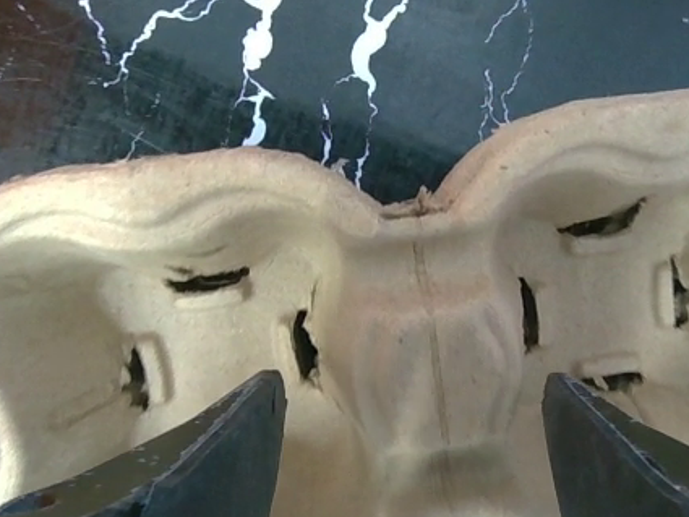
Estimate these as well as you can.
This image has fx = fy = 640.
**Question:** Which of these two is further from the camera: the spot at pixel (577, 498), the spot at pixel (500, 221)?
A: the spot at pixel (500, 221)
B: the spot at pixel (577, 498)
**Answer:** A

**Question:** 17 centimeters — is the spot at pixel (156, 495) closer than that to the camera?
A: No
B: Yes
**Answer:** B

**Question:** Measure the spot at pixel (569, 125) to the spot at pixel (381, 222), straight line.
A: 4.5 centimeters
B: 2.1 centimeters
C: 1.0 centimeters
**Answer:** A

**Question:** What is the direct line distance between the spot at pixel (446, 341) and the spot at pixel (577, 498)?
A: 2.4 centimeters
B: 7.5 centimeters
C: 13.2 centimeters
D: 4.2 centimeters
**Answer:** D

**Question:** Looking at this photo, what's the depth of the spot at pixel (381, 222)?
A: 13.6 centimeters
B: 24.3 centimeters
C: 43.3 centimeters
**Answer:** A

